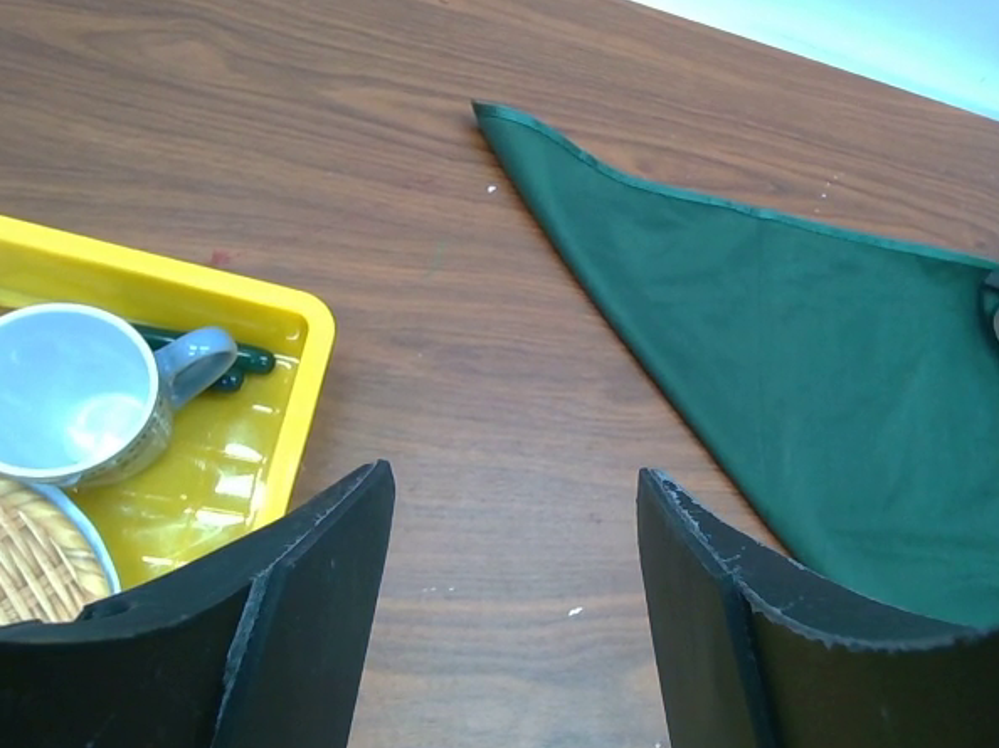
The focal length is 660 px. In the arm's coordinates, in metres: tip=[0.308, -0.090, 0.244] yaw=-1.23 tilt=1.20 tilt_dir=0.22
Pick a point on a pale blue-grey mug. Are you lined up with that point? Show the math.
Pale blue-grey mug: at (76, 387)
Where the gripper would land if lowered vertically: (400, 554)
Offset right in the image ≈ -0.146 m
Offset up in the image ≈ 0.060 m
Image right, in the arm's axes = (cos(yaw), sin(yaw)) = (cos(-1.23), sin(-1.23)) = (0.334, -0.942)
Image up, in the arm's axes = (-sin(yaw), cos(yaw)) = (0.942, 0.334)
Move = offset right × image right + offset up × image up = -0.146 × (0.334, -0.942) + 0.060 × (0.942, 0.334) = (0.008, 0.158) m
New position = tip + move = (0.308, -0.090) + (0.008, 0.158) = (0.316, 0.068) m
Distance to move = √(0.008² + 0.158²) = 0.158 m
Lined up (within 0.02 m)? 0.158 ≥ 0.02, so no
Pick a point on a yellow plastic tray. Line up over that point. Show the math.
Yellow plastic tray: at (286, 311)
Where the gripper would land if lowered vertically: (400, 554)
Offset right in the image ≈ -0.068 m
Offset up in the image ≈ 0.106 m
Image right, in the arm's axes = (cos(yaw), sin(yaw)) = (cos(-1.23), sin(-1.23)) = (0.334, -0.942)
Image up, in the arm's axes = (-sin(yaw), cos(yaw)) = (0.942, 0.334)
Move = offset right × image right + offset up × image up = -0.068 × (0.334, -0.942) + 0.106 × (0.942, 0.334) = (0.077, 0.099) m
New position = tip + move = (0.308, -0.090) + (0.077, 0.099) = (0.385, 0.009) m
Distance to move = √(0.077² + 0.099²) = 0.125 m
Already lined up (within 0.02 m)? 0.125 ≥ 0.02, so no
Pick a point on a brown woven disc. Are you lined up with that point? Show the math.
Brown woven disc: at (34, 547)
Where the gripper would land if lowered vertically: (400, 554)
Offset right in the image ≈ -0.154 m
Offset up in the image ≈ -0.004 m
Image right, in the arm's axes = (cos(yaw), sin(yaw)) = (cos(-1.23), sin(-1.23)) = (0.334, -0.942)
Image up, in the arm's axes = (-sin(yaw), cos(yaw)) = (0.942, 0.334)
Move = offset right × image right + offset up × image up = -0.154 × (0.334, -0.942) + (-0.004) × (0.942, 0.334) = (-0.055, 0.144) m
New position = tip + move = (0.308, -0.090) + (-0.055, 0.144) = (0.253, 0.054) m
Distance to move = √((-0.055)² + 0.144²) = 0.154 m
Lined up (within 0.02 m)? 0.154 ≥ 0.02, so no
